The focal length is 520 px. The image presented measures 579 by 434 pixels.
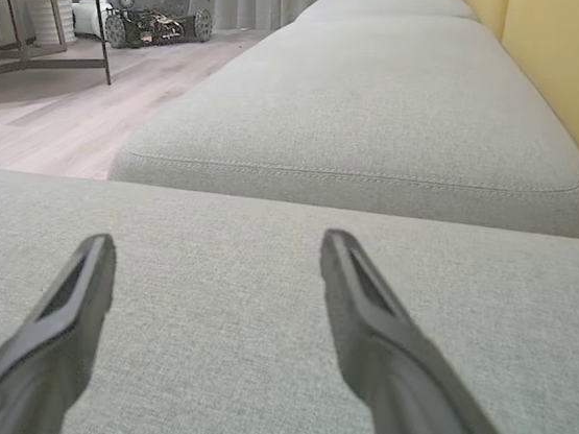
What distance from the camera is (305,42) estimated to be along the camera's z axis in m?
1.026

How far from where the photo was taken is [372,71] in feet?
2.590

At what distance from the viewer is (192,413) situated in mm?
203

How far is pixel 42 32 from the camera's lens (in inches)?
120.02

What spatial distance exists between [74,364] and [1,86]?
2.620 m

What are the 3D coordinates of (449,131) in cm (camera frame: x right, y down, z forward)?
(17.2, -9.3, 59.2)

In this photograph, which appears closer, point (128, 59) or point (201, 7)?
point (128, 59)

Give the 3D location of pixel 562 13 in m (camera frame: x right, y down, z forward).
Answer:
(0.424, -0.320, 0.861)

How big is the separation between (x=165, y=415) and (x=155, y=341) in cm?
4.4

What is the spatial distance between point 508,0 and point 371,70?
0.858 m

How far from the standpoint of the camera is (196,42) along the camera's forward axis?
3.215 meters

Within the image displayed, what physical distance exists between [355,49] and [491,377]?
0.807m

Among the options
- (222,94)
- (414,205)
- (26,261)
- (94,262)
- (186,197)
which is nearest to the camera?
(94,262)

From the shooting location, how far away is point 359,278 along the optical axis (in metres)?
0.092

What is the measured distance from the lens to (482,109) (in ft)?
2.172

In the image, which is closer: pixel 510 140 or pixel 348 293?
pixel 348 293

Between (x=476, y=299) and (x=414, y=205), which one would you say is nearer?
(x=476, y=299)

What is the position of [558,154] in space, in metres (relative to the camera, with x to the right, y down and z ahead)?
(0.281, -0.066, 0.586)

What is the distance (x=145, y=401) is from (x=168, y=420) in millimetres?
15

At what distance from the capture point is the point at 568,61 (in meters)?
0.800

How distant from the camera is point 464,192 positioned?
53.5 centimetres

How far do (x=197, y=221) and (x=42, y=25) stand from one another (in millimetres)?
3288

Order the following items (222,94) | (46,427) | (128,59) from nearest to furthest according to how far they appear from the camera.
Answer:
(46,427), (222,94), (128,59)
